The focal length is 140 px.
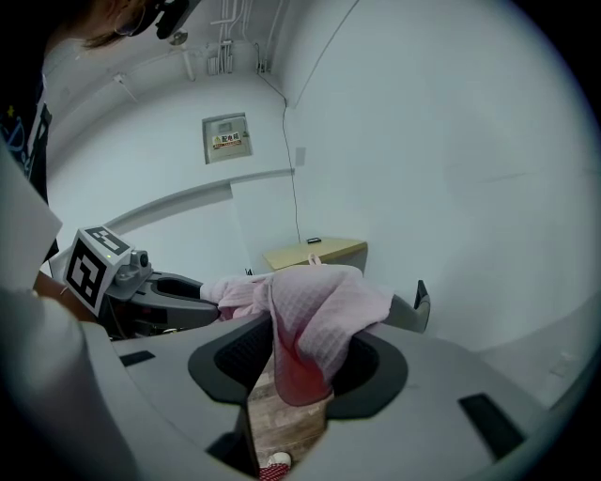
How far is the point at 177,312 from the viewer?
113 mm

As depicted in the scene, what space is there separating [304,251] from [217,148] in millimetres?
1279

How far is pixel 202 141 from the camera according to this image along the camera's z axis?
103.1 centimetres

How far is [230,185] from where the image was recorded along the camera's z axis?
1210 millimetres

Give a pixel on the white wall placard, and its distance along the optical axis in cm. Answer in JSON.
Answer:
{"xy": [228, 139], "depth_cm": 113.1}

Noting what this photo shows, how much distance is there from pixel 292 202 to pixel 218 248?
2.922 feet

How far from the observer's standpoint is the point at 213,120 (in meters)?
1.049

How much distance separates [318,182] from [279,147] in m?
0.589

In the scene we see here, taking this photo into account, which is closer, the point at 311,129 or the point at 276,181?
the point at 311,129

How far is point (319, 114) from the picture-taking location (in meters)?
0.861

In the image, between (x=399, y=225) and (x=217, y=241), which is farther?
(x=217, y=241)

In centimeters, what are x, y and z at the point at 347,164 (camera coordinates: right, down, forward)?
(30.6, -48.6, 80.8)

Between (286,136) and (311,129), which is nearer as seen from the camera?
(311,129)

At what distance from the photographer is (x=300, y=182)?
1.373 meters

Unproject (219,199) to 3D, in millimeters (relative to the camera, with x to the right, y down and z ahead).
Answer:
(-804, -419, 1277)

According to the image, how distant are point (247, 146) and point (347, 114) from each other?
0.986 metres

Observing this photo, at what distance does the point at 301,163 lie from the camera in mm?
1277

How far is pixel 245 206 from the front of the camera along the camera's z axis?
127.3 centimetres
